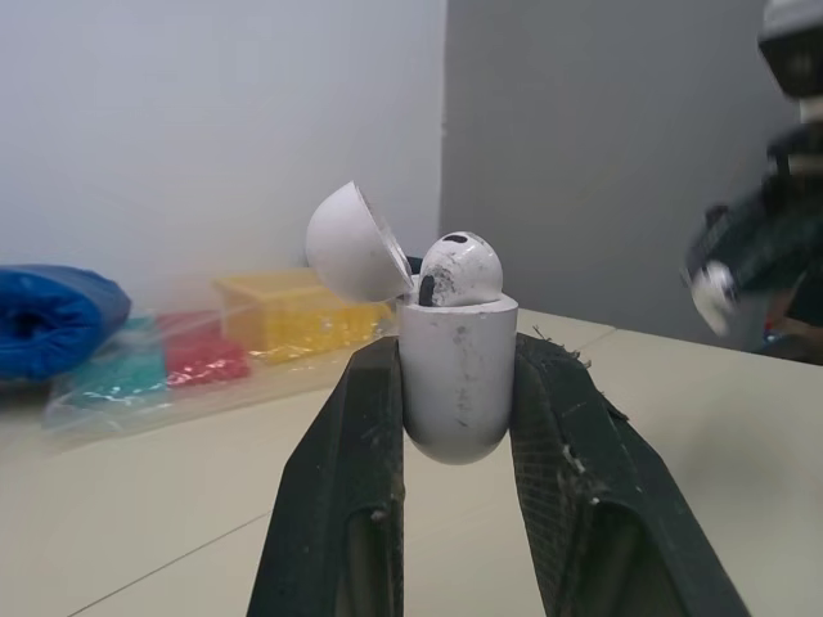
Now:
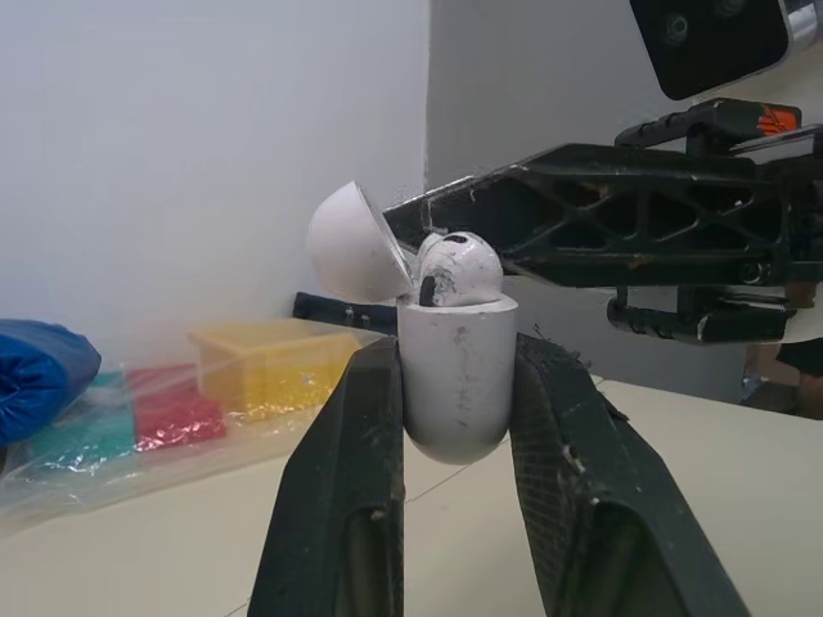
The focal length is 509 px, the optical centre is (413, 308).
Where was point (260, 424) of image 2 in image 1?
[280, 363]
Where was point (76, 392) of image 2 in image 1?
[110, 331]
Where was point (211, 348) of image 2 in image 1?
[233, 294]
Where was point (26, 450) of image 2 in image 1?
[68, 381]
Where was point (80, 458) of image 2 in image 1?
[116, 389]
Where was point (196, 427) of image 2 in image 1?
[221, 364]
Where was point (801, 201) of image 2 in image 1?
moved
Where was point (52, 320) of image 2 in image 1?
[84, 266]
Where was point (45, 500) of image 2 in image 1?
[88, 425]
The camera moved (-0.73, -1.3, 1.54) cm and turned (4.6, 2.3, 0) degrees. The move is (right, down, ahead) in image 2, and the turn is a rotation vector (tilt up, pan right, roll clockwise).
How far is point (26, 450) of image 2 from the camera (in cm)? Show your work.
In image 1: (68, 381)
Lens distortion: small
Without the rotation = (68, 381) rotated by (-4.6, -2.3, 0) degrees = (32, 426)
Shift in y = 426 - 450 = -24 px
Pixels from centre = 426 - 308 = 118 px
Depth = (focal length * move down - pixels from centre * move ahead) / shift = (509 * (-1.3) - 118 * 1.54) / (-24) = (-661.7 - 181.72) / (-24) = -843.42 / (-24) = 35.1 cm
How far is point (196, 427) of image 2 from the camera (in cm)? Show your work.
In image 1: (221, 364)
Lens distortion: small
Without the rotation = (221, 364) rotated by (-4.6, -2.3, 0) degrees = (195, 407)
Shift in y = 407 - 427 = -20 px
Pixels from centre = 407 - 308 = 99 px
Depth = (focal length * move down - pixels from centre * move ahead) / shift = (509 * (-1.3) - 99 * 1.54) / (-20) = (-661.7 - 152.46) / (-20) = -814.16 / (-20) = 40.7 cm
